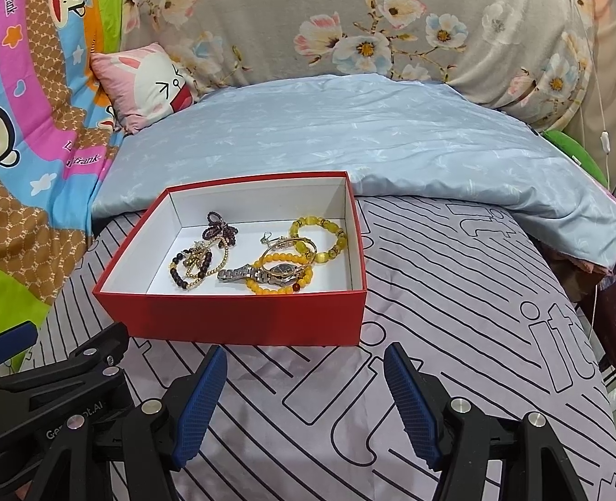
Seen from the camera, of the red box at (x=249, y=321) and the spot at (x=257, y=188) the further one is the spot at (x=257, y=188).
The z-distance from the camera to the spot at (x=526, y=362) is 18.1 centimeters.
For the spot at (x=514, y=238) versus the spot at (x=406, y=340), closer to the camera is the spot at (x=406, y=340).
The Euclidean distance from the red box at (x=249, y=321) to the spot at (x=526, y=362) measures 24.3 centimeters.
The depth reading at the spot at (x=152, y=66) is 71.3 centimeters.
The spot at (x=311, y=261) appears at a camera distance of 28.9 centimeters.
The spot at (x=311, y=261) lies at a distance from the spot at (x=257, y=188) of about 11.5 centimeters.
